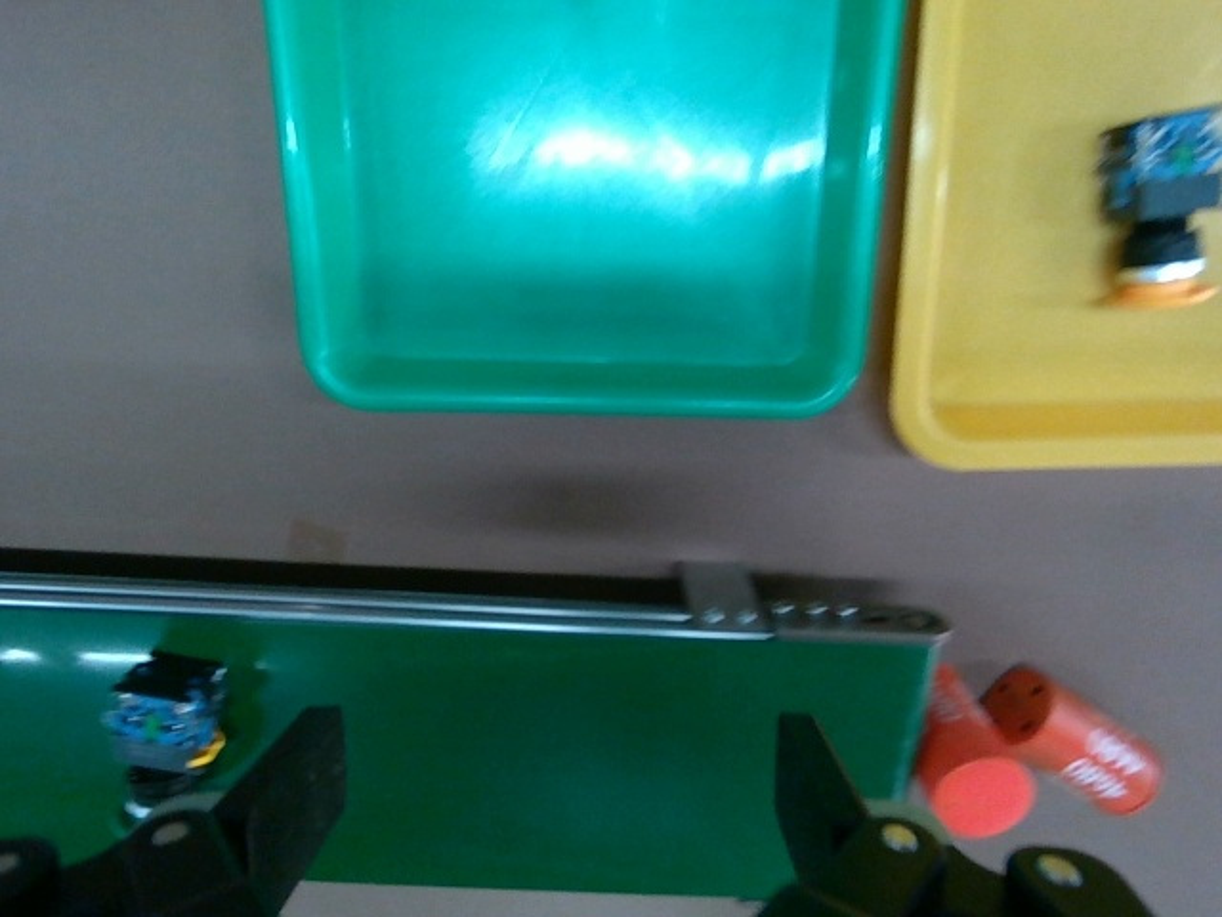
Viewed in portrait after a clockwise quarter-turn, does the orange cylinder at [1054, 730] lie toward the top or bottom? bottom
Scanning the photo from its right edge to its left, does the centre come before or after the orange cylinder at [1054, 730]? after
